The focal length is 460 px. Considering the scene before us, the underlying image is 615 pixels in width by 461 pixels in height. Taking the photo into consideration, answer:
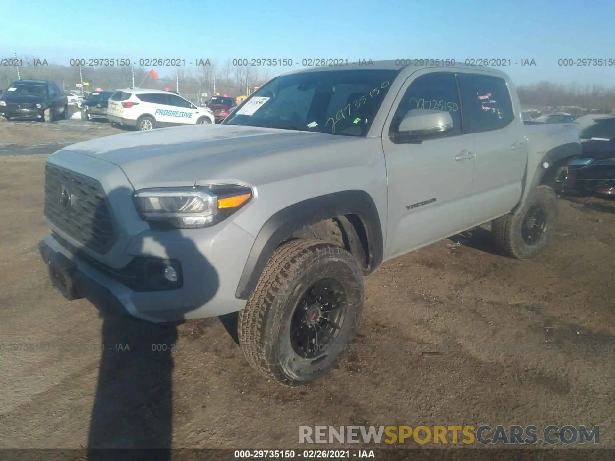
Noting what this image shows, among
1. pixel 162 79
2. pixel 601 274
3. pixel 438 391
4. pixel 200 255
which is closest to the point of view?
pixel 200 255

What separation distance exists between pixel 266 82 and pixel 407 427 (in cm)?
333

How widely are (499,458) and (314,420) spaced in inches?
38.6

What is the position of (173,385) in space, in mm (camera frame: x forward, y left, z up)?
(2863, 835, -969)

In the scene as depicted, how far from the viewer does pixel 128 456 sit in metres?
2.29

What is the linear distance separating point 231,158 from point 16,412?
6.17 ft

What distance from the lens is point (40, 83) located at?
19469 millimetres

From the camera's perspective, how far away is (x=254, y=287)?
8.04 feet

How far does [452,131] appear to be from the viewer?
3.81m

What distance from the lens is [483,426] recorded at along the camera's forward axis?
2547 mm

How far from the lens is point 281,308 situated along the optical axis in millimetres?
2566

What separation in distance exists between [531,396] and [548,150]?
292 centimetres

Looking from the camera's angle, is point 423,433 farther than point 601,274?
No

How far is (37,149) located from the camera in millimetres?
12977

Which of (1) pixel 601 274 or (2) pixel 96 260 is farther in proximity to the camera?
(1) pixel 601 274

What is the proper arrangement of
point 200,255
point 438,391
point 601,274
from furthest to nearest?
point 601,274, point 438,391, point 200,255

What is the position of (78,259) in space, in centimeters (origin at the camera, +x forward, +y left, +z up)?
(271, 136, -17)

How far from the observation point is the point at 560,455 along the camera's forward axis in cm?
238

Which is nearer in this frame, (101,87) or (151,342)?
(151,342)

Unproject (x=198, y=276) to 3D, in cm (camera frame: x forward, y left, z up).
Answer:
(229, 54, -23)

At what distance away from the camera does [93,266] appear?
8.59 ft

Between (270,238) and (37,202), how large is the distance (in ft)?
19.0

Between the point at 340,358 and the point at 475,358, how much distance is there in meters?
0.96
